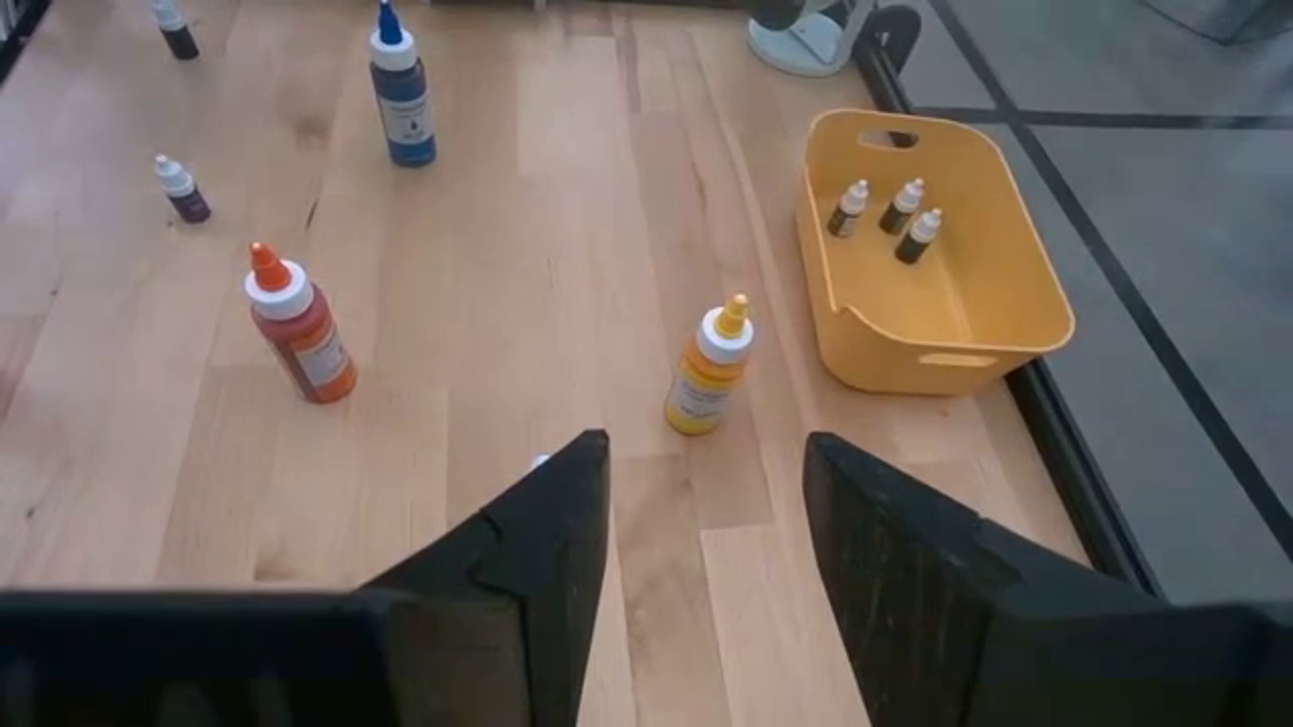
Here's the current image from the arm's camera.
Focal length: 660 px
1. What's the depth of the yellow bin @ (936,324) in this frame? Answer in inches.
It's 18.8 inches away.
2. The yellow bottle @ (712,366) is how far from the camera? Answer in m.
Depth: 0.343 metres.
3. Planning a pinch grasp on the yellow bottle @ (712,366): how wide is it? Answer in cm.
Approximately 3.1 centimetres.
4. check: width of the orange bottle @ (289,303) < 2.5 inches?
Yes.
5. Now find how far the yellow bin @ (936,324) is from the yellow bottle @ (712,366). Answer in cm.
~22.5 centimetres
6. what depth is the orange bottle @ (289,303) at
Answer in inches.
12.3 inches, roughly.
